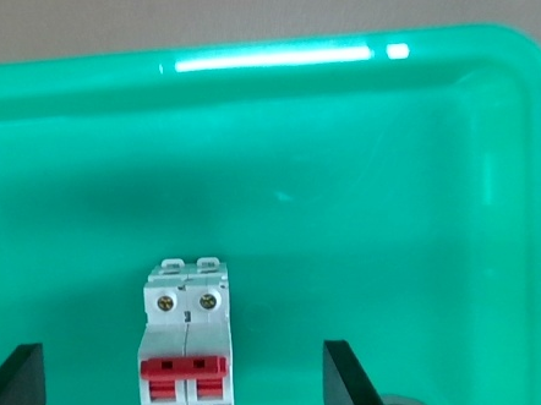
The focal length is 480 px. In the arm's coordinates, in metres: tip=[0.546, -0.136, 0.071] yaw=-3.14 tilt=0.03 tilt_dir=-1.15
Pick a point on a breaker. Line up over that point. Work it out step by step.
Breaker: pixel (186, 373)
Spot straight below the gripper: (190, 305)
Offset right in the picture ≈ -0.001 m
Offset up in the picture ≈ -0.016 m
Picture right, in the arm's axes = (cos(yaw), sin(yaw)) = (cos(-3.14), sin(-3.14)) = (-1.000, -0.002)
Picture up, in the arm's axes = (-sin(yaw), cos(yaw)) = (0.002, -1.000)
Move = offset right × picture right + offset up × picture up = -0.001 × (-1.000, -0.002) + (-0.016) × (0.002, -1.000) = (0.001, 0.016) m
New position = tip + move = (0.546, -0.136) + (0.001, 0.016) = (0.547, -0.120) m
Distance to move = √(0.001² + 0.016²) = 0.016 m
Lined up before moving (within 0.02 m)? 0.016 < 0.02, so yes
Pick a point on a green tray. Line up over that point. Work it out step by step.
Green tray: pixel (371, 190)
Spot straight below the gripper: (190, 305)
Offset right in the picture ≈ 0.088 m
Offset up in the picture ≈ 0.046 m
Picture right, in the arm's axes = (cos(yaw), sin(yaw)) = (cos(-3.14), sin(-3.14)) = (-1.000, -0.002)
Picture up, in the arm's axes = (-sin(yaw), cos(yaw)) = (0.002, -1.000)
Move = offset right × picture right + offset up × picture up = 0.088 × (-1.000, -0.002) + 0.046 × (0.002, -1.000) = (-0.088, -0.046) m
New position = tip + move = (0.546, -0.136) + (-0.088, -0.046) = (0.458, -0.182) m
Distance to move = √((-0.088)² + (-0.046)²) = 0.099 m
Lined up before moving (within 0.02 m)? 0.099 ≥ 0.02, so no
